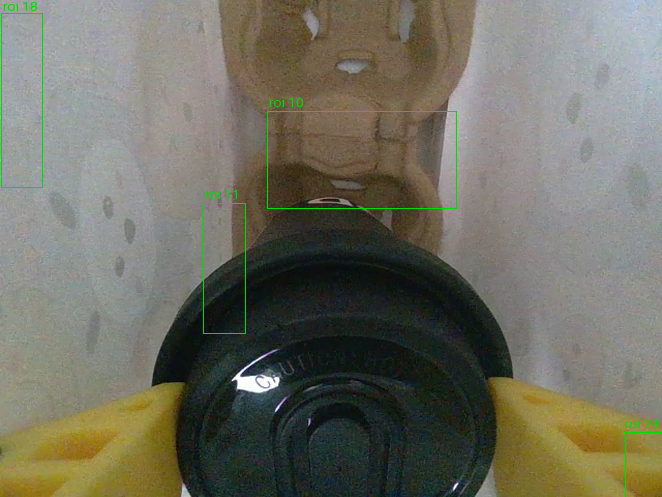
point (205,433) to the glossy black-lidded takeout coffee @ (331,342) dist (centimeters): 3
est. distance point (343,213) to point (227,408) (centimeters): 7
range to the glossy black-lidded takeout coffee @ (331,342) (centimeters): 7
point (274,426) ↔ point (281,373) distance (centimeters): 1
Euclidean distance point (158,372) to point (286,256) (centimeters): 4
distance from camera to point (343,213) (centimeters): 13
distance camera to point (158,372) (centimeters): 9
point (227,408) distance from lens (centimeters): 8
